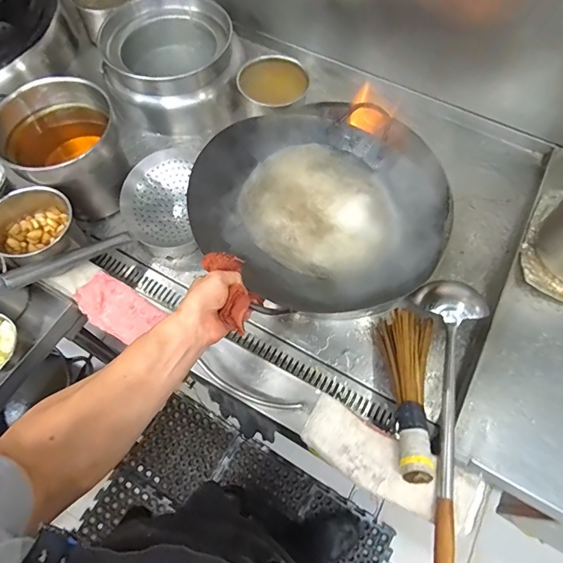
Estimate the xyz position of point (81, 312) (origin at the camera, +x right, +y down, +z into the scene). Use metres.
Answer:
(-0.392, 0.061, 0.797)

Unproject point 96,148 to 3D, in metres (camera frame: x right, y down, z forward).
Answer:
(-0.349, -0.249, 0.763)

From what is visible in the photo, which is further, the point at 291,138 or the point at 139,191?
the point at 139,191

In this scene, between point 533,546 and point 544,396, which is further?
point 533,546

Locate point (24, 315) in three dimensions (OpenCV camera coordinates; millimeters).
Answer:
(-512, 68, 810)

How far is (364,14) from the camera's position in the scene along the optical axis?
3.587ft

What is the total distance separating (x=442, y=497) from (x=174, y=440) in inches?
40.39

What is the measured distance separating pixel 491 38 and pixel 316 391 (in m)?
1.012

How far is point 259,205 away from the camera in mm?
775

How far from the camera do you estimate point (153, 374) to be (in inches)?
17.68

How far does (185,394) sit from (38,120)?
98.1 centimetres

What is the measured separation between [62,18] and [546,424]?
5.149ft

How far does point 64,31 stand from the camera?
1.191m

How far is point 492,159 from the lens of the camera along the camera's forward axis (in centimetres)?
103.0

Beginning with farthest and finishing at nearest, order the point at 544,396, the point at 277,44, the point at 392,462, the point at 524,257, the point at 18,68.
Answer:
the point at 277,44, the point at 18,68, the point at 524,257, the point at 544,396, the point at 392,462

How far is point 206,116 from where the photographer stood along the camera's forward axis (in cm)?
106.8

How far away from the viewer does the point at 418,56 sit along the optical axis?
1113 millimetres

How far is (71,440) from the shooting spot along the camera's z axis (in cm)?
39.1

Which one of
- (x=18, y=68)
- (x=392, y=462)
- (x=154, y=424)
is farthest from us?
(x=154, y=424)

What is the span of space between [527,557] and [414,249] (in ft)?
4.215

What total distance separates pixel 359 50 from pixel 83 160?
844 millimetres

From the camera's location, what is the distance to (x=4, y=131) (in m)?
0.838

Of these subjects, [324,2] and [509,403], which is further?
[324,2]
